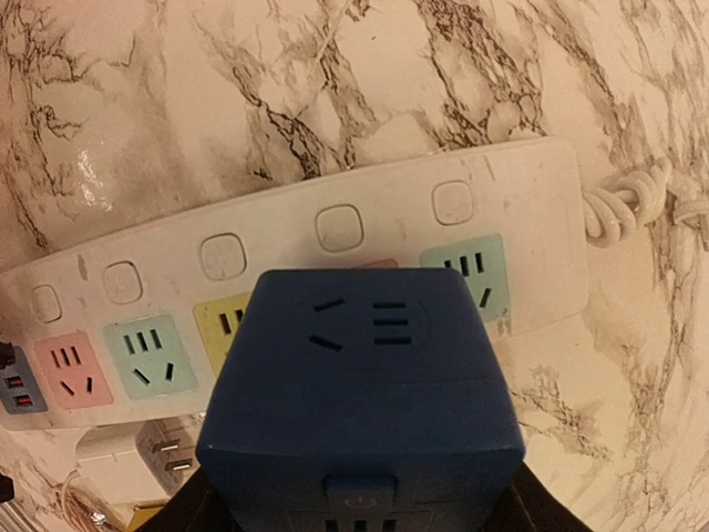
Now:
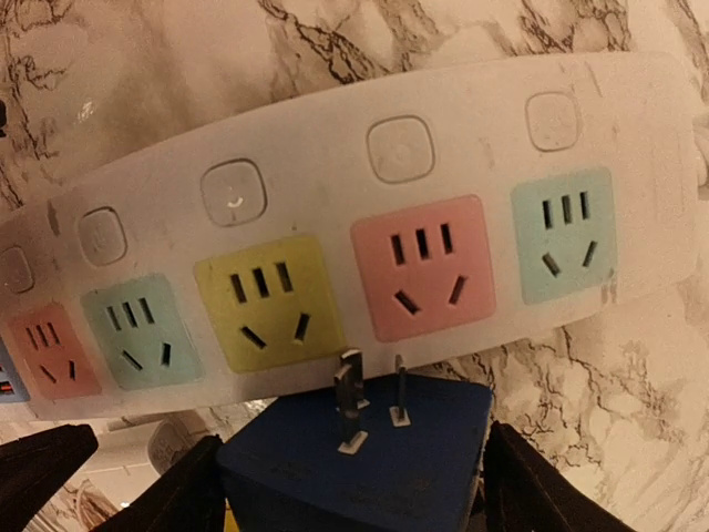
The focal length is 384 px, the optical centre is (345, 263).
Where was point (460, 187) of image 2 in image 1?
[381, 254]
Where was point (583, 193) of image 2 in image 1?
[478, 253]
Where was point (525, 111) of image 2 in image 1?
[432, 197]
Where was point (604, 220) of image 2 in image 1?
[497, 272]
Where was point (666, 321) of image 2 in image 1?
[577, 345]
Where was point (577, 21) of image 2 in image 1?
[494, 105]
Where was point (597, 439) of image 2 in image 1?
hidden
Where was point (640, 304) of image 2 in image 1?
[550, 332]
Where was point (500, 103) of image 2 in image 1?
[412, 192]
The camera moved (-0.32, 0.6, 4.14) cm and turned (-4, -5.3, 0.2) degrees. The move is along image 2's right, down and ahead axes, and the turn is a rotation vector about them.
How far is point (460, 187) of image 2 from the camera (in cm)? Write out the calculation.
In image 1: (381, 254)
Lens distortion: small
Without the rotation = (381, 254) rotated by (4, 5.3, -0.2) degrees = (417, 227)
Parallax in x = 417 - 460 = -43 px
Pixels from centre = 417 - 345 = 72 px
Depth = (focal length · move right - pixels from centre · move ahead) / parallax = (384 · (-0.32) - 72 · 4.14) / (-43) = (-122.88 - 298.08) / (-43) = -420.96 / (-43) = 9.8 cm
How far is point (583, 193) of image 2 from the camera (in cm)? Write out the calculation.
In image 1: (478, 253)
Lens distortion: too large to triangulate
Estimated depth ≈ 8.9 cm
